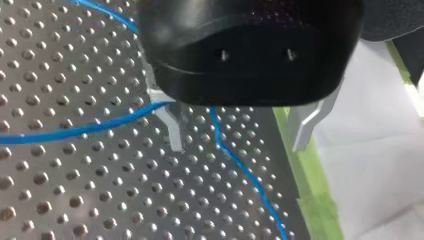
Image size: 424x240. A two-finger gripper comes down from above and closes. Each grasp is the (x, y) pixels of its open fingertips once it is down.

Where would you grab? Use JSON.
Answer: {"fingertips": [[202, 126], [226, 127]]}

